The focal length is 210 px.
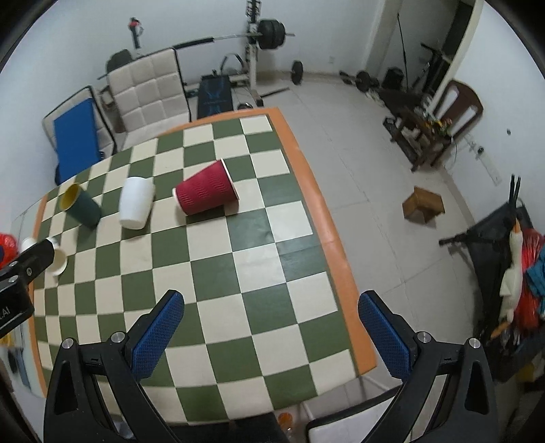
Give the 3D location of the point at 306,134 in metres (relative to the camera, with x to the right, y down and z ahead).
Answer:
(0.285, -0.789, 1.563)

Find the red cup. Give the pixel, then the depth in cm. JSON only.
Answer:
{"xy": [206, 193], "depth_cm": 35.0}

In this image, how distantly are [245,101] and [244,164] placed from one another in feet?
5.55

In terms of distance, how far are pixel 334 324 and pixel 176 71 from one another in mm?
1222

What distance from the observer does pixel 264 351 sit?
309 millimetres

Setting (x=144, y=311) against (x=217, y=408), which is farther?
(x=144, y=311)

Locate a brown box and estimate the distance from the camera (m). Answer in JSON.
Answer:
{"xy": [422, 204], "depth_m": 1.119}

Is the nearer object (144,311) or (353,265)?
(144,311)

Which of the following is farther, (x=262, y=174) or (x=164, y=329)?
(x=262, y=174)

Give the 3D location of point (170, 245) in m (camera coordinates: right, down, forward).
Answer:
(-0.195, 0.028, 0.374)

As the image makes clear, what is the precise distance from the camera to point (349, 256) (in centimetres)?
115.3

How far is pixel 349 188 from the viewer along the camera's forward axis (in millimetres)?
1359

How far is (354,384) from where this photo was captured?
2.788ft

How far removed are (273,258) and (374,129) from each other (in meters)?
1.98

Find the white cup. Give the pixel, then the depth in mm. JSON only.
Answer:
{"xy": [135, 203], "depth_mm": 341}

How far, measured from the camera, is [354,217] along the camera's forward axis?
1264mm

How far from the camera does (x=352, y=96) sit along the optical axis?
1.97 meters

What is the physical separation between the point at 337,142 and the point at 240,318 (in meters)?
1.61

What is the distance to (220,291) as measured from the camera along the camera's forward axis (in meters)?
0.35

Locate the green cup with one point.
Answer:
[82, 204]

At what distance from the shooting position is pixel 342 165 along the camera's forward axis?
1.44 meters
